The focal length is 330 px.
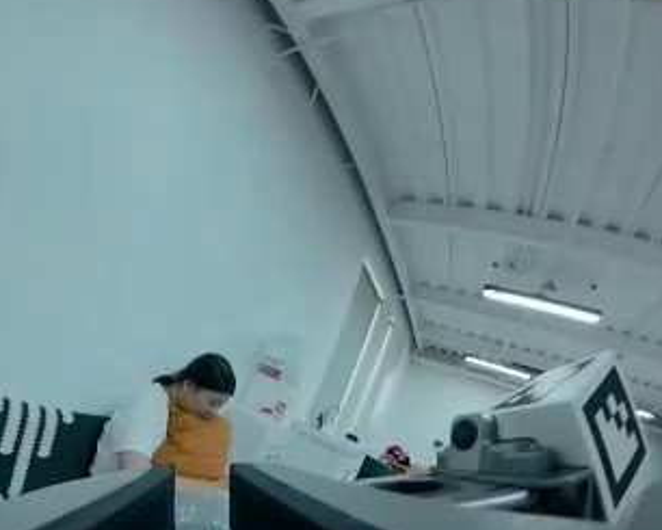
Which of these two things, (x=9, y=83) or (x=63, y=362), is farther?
(x=63, y=362)

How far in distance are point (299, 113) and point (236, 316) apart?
1.264m

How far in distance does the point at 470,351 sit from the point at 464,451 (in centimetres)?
505.0

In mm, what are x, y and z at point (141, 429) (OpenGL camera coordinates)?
(-564, -524, -819)

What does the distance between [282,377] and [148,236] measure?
41.20 inches

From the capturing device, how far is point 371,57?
72.18 inches

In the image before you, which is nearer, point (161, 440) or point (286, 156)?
point (161, 440)

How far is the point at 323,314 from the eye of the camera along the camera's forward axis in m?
2.565

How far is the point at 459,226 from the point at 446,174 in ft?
1.516

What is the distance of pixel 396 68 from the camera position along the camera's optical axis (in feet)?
6.118

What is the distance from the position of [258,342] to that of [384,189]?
1.750 metres

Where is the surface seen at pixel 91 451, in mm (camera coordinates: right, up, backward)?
(-790, -660, -807)

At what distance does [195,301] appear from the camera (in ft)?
4.333

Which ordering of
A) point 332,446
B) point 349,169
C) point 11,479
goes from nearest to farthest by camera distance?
point 11,479, point 332,446, point 349,169

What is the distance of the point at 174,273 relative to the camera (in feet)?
3.943

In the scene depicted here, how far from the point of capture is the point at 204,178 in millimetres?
1312

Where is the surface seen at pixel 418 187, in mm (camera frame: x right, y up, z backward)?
(719, 625, -2801)

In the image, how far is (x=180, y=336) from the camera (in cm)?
125.2

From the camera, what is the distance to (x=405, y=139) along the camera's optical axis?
93.17 inches

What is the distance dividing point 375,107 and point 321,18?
73.1 centimetres

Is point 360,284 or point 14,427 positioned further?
point 360,284

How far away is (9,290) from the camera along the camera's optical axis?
621 mm

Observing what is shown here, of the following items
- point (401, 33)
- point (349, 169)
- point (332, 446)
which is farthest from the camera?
point (349, 169)
